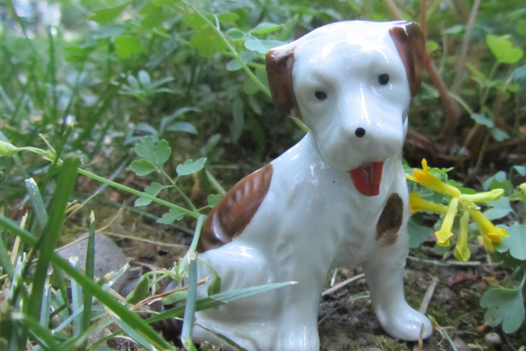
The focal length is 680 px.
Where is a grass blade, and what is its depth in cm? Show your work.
Location: (52, 231)
Edges: (31, 316), (72, 157)
Size in the image = √((72 - 31)² + (316 - 157)²) = 164 px
True size ≈ 3.1 cm
Distance from the camera = focal length × true size / size in the image = 680 × 3.1 / 164 = 12.9 cm
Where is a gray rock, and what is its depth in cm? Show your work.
Location: (101, 257)
Edges: (72, 242), (130, 276)
Size in the image = √((130 - 72)² + (276 - 242)²) = 67 px
True size ≈ 2.2 cm
Distance from the camera = focal length × true size / size in the image = 680 × 2.2 / 67 = 22.3 cm
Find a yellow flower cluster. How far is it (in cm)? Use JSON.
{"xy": [476, 213], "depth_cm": 18.0}
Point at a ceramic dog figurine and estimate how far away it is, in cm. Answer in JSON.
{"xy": [320, 195], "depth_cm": 16.6}
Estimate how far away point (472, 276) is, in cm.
21.9
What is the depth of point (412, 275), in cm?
22.1
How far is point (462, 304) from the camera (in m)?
0.208
